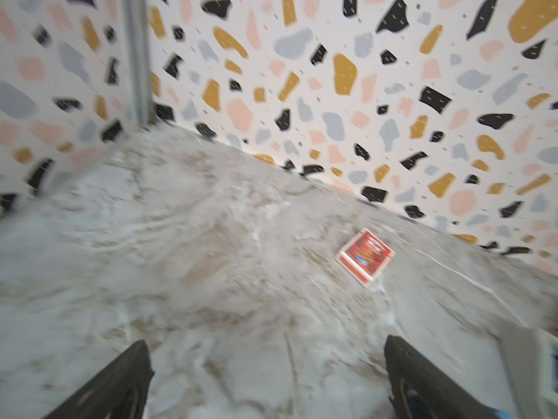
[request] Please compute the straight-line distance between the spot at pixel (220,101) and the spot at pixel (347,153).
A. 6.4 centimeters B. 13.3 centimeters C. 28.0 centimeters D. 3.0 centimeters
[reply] C
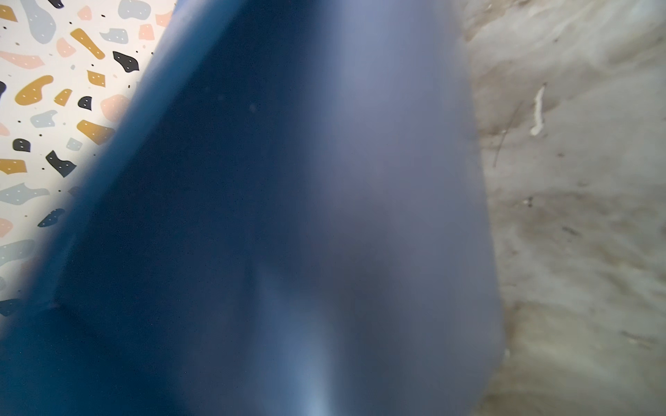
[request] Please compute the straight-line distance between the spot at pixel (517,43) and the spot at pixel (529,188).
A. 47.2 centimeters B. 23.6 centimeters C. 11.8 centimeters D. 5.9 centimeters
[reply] D
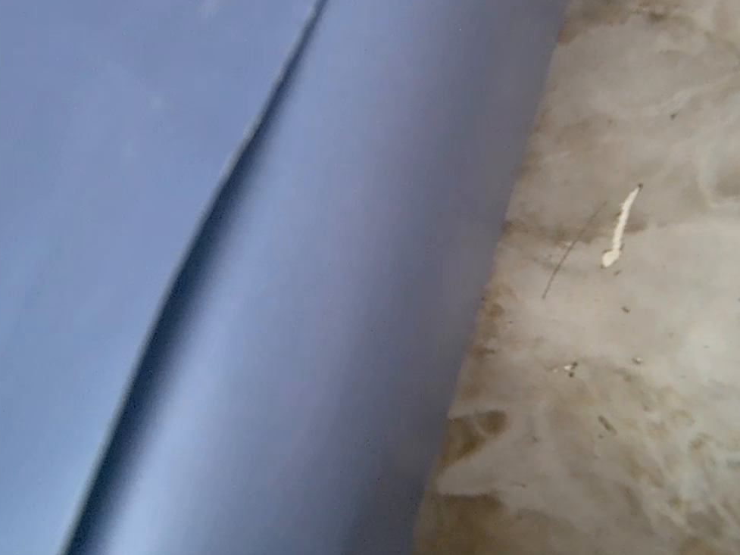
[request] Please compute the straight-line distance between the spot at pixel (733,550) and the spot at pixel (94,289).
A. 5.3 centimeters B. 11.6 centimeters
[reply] B
